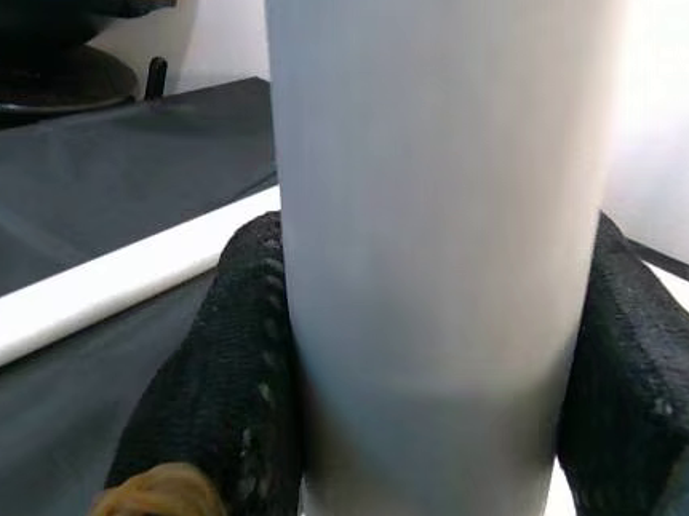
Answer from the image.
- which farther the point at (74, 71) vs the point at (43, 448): the point at (74, 71)
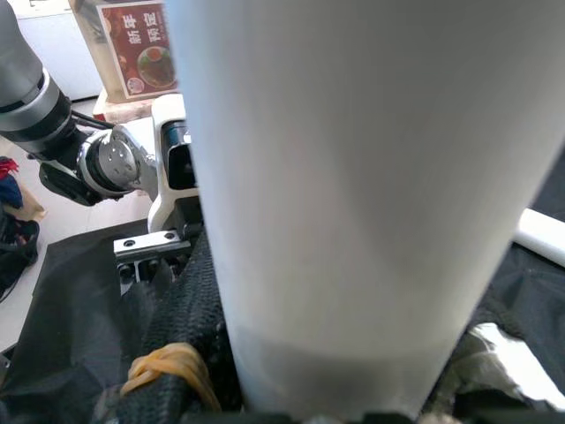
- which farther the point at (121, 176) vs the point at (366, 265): the point at (121, 176)
